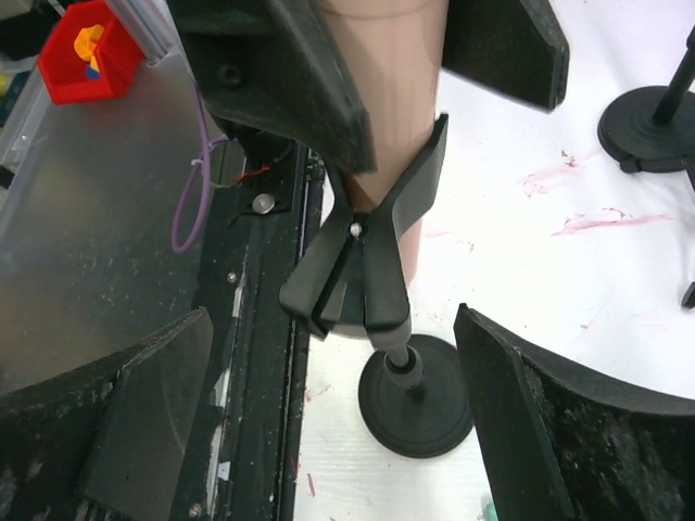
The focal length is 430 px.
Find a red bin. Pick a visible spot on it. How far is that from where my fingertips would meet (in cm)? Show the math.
Where the fingertips would meet: pixel (332, 319), depth: about 14.9 cm
Red bin: pixel (119, 54), depth: about 69.7 cm
Ahead = object depth - fingertip depth = 69.7 - 14.9 = 54.8 cm
Right of the fingertips: about -37.5 cm
Down from the fingertips: about -36.4 cm
Total distance = sqrt(ahead^2 + right^2 + down^2) = sqrt(54.8^2 + (-37.5)^2 + (-36.4)^2) = 75.7 cm
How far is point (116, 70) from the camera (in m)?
0.694
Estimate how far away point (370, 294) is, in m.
0.120
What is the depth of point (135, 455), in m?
0.095
